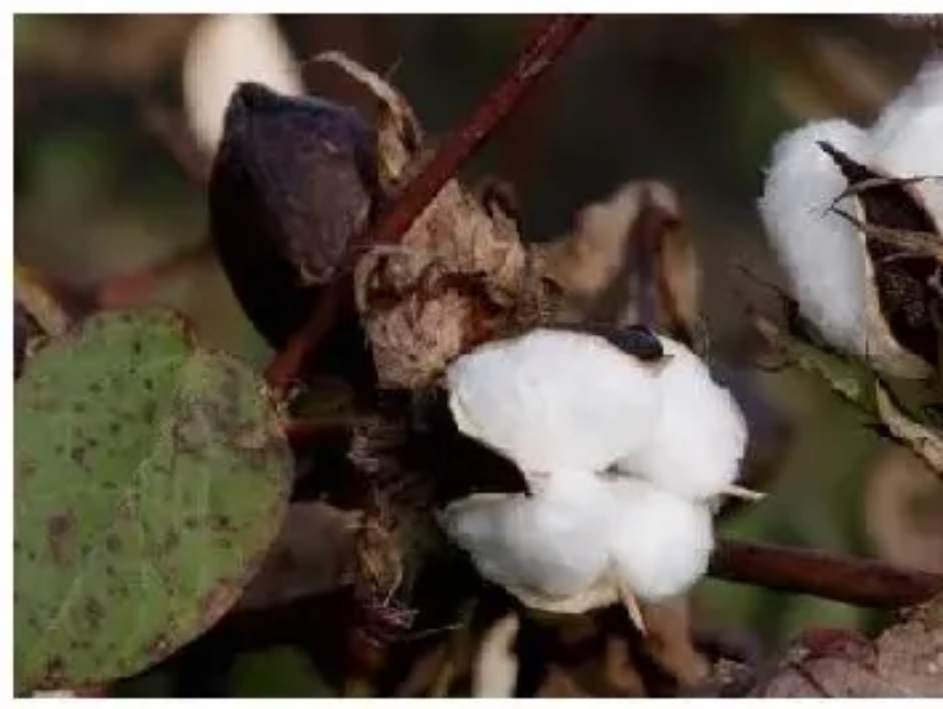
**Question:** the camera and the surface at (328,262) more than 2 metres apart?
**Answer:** No

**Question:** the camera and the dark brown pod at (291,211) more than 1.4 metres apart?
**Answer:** No

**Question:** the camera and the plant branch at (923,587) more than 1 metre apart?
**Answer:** No

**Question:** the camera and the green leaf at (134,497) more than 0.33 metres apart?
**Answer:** Yes

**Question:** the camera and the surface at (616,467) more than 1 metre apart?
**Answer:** No

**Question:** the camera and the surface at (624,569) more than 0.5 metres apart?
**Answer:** Yes

